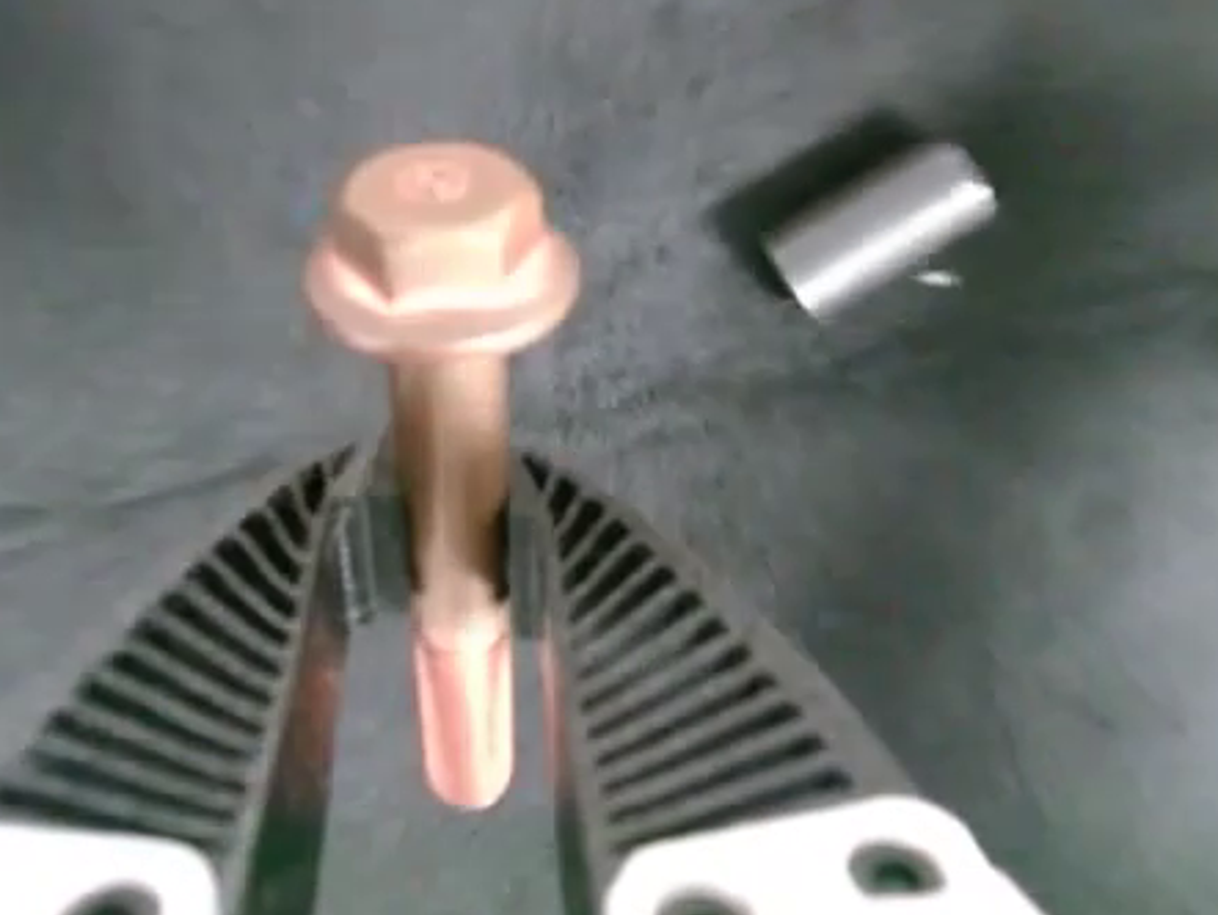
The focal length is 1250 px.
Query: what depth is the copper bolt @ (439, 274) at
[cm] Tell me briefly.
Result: In this image, the depth of the copper bolt @ (439, 274) is roughly 10 cm.
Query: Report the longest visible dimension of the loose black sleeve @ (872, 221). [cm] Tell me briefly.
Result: The true length of the loose black sleeve @ (872, 221), not its pixel size, is 3 cm.
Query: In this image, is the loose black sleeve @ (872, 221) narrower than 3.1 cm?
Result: yes
